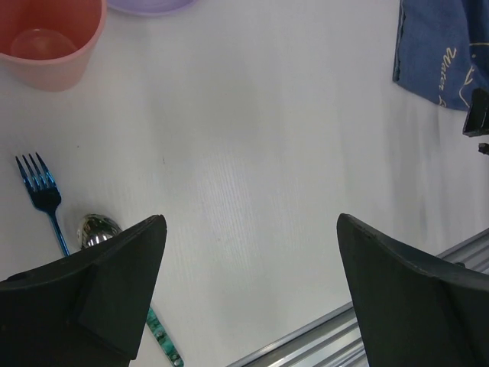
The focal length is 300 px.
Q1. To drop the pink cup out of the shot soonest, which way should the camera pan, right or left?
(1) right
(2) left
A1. 1

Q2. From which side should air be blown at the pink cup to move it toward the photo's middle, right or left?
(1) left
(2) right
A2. 1

